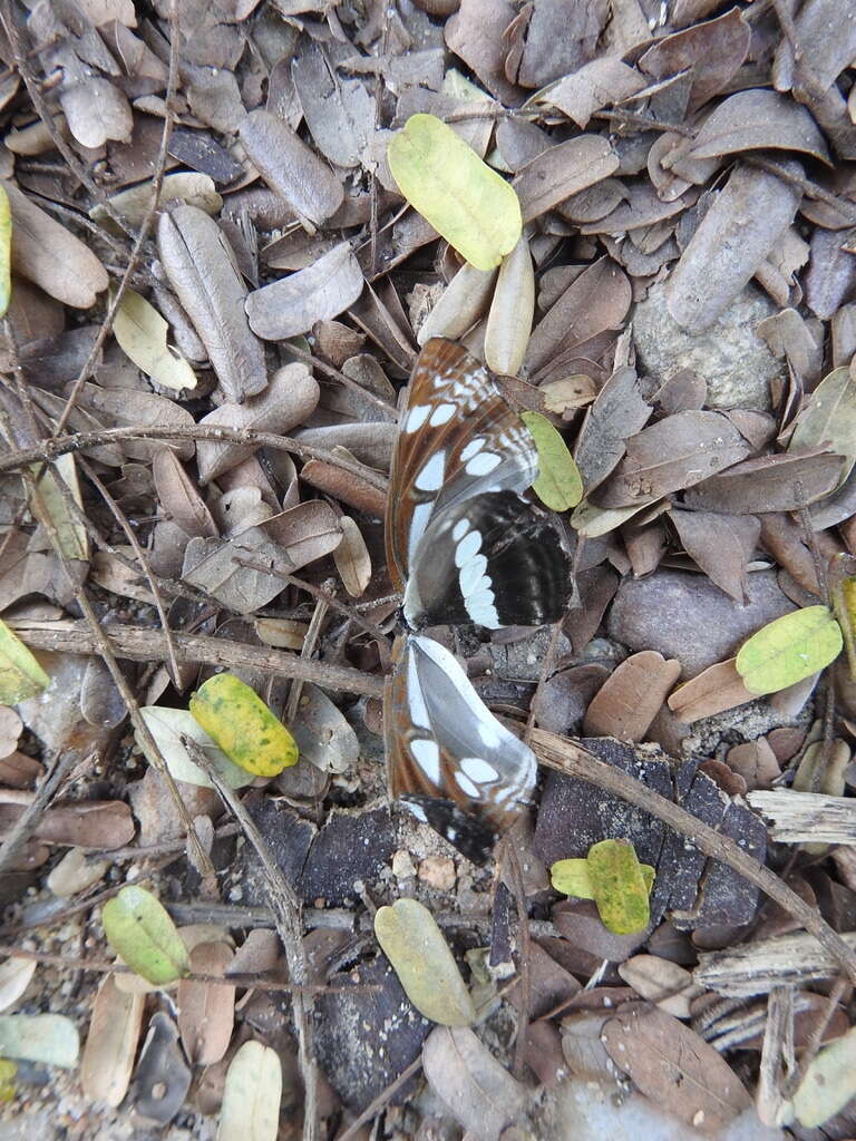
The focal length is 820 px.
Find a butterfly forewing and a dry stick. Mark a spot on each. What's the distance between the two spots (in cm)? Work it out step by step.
Butterfly forewing: pixel (449, 448), depth ≈ 9.6 cm
Dry stick: pixel (197, 653), depth ≈ 10.2 cm
Offset across the image ≈ 4.0 cm
Depth offset = 10.2 - 9.6 = 0.6 cm
Total distance = √(offset across the image² + depth offset²) = √(4.0² + 0.6²) = 4.0 cm
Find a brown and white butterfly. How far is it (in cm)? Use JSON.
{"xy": [461, 584], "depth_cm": 9.9}
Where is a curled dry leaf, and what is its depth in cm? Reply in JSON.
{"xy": [212, 296], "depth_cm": 10.5}
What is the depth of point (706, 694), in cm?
10.4
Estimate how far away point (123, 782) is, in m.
0.11
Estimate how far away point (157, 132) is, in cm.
10.6
